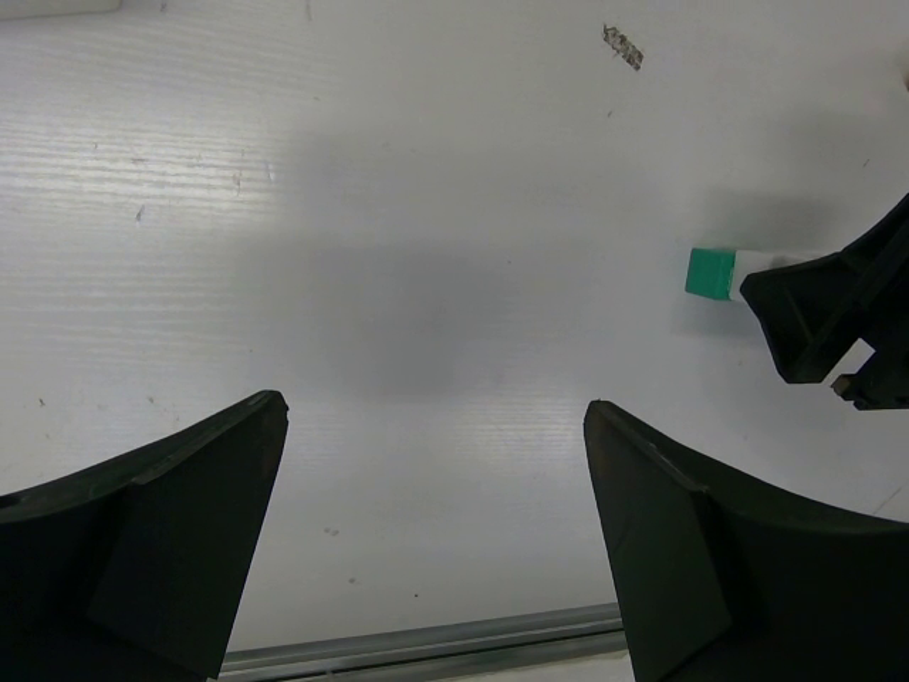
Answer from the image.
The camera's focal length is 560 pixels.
the teal-green cube at pixel (712, 266) distance along gripper axis: 18 cm
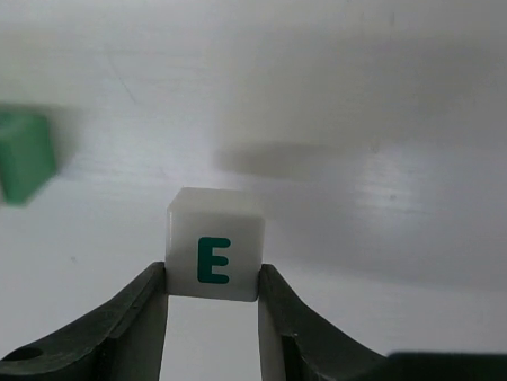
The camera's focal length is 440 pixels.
the teal-green cube at pixel (20, 140) distance along gripper axis: 5 cm
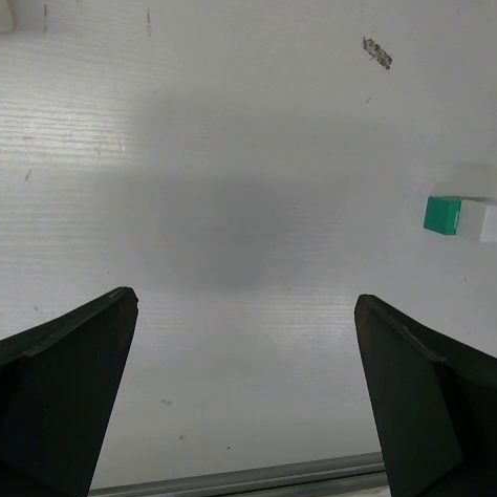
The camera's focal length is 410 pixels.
the white block at pixel (487, 219) distance along gripper axis: 15 cm
